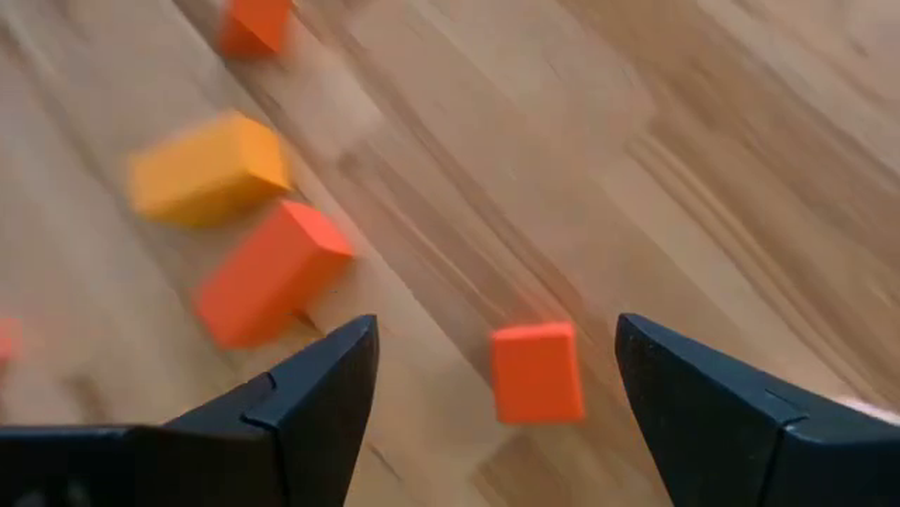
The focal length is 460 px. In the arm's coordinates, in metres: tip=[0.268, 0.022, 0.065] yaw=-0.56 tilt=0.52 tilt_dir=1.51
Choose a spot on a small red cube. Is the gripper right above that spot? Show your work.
Small red cube: at (536, 372)
Going straight down, the gripper lands at: (537, 317)
Gap right in the picture ≈ 0.001 m
Gap up in the picture ≈ -0.019 m
Picture right, in the arm's axes = (cos(yaw), sin(yaw)) = (cos(-0.56), sin(-0.56)) = (0.847, -0.531)
Picture up, in the arm's axes = (-sin(yaw), cos(yaw)) = (0.531, 0.847)
Move = gap right × picture right + gap up × picture up = 0.001 × (0.847, -0.531) + (-0.019) × (0.531, 0.847) = (-0.009, -0.017) m
Goal = tip + move = (0.268, 0.022) + (-0.009, -0.017) = (0.259, 0.005) m
Length of the move = √((-0.009)² + (-0.017)²) = 0.019 m
Lined up (within 0.02 m)? 0.019 < 0.02, so yes
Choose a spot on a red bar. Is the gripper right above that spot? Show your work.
Red bar: at (270, 272)
Going straight down, the gripper lands at: (537, 317)
Gap right in the picture ≈ -0.100 m
Gap up in the picture ≈ 0.018 m
Picture right, in the arm's axes = (cos(yaw), sin(yaw)) = (cos(-0.56), sin(-0.56)) = (0.847, -0.531)
Picture up, in the arm's axes = (-sin(yaw), cos(yaw)) = (0.531, 0.847)
Move = gap right × picture right + gap up × picture up = -0.100 × (0.847, -0.531) + 0.018 × (0.531, 0.847) = (-0.075, 0.068) m
Goal = tip + move = (0.268, 0.022) + (-0.075, 0.068) = (0.193, 0.090) m
Length of the move = √((-0.075)² + 0.068²) = 0.101 m
Lined up (within 0.02 m)? 0.101 ≥ 0.02, so no
